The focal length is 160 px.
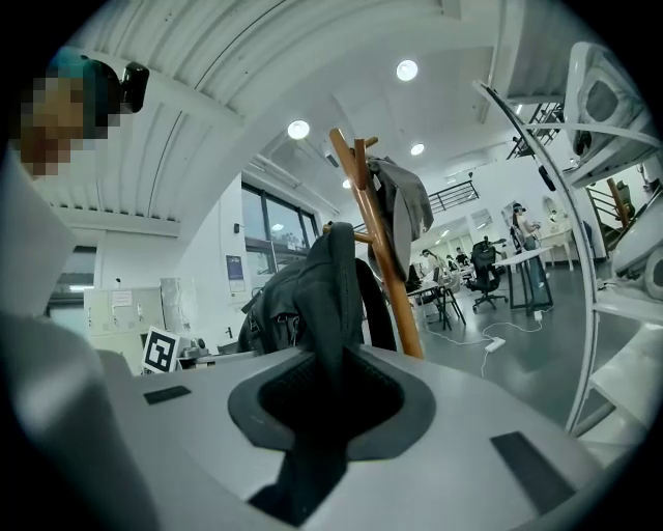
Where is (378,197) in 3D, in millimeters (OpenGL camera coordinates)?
(84, 128, -275)

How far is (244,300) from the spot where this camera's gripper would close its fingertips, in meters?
2.968

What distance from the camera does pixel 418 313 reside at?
308.9 centimetres

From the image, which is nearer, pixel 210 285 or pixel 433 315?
pixel 210 285

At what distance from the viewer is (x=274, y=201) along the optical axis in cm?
427.8

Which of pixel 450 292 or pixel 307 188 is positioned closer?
pixel 450 292

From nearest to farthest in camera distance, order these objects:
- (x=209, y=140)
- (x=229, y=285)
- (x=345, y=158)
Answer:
(x=345, y=158) < (x=209, y=140) < (x=229, y=285)

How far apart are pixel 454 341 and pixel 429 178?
18.236 ft

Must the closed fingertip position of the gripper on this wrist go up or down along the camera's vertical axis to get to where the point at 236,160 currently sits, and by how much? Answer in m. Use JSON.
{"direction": "up", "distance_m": 0.987}

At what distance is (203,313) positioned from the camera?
185.2 cm

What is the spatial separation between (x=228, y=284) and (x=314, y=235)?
12.378 feet

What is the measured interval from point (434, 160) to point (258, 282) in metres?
6.997

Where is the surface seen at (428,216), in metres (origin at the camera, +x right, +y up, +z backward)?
(0.164, 0.086, -0.242)

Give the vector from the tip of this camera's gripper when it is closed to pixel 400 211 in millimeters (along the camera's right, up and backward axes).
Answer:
(103, 132, -104)

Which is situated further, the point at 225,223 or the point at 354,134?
the point at 354,134

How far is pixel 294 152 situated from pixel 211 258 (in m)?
3.478

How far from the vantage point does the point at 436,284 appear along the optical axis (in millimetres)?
2430

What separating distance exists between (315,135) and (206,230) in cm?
355.9

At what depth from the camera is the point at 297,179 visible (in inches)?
172.52

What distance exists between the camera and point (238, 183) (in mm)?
3067

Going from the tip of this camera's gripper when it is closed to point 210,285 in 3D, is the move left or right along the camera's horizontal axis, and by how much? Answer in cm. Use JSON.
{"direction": "left", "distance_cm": 194.4}

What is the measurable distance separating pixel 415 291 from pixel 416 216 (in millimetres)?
2536

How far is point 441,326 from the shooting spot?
224.6 centimetres

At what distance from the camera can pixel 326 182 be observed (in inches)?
197.03

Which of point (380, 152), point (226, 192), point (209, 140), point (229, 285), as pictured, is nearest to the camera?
point (209, 140)

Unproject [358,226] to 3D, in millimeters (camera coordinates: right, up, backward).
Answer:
(969, 1510, -5955)

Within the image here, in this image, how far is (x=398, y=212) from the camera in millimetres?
208
